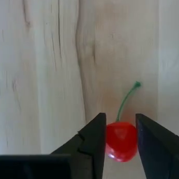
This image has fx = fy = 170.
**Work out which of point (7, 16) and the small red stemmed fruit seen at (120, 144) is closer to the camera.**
The small red stemmed fruit seen at (120, 144), I think.

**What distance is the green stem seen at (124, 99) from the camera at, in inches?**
Depth: 4.6 inches.

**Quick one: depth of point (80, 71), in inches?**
Somewhere near 4.8 inches.

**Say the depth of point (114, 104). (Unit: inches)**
Approximately 4.7 inches.

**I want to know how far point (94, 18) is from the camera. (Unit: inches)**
I'd estimate 4.6 inches.

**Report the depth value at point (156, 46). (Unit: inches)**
It's 4.4 inches away.

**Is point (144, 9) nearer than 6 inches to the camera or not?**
Yes.

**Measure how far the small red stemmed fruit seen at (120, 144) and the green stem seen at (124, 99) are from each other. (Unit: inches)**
That's roughly 1.3 inches.

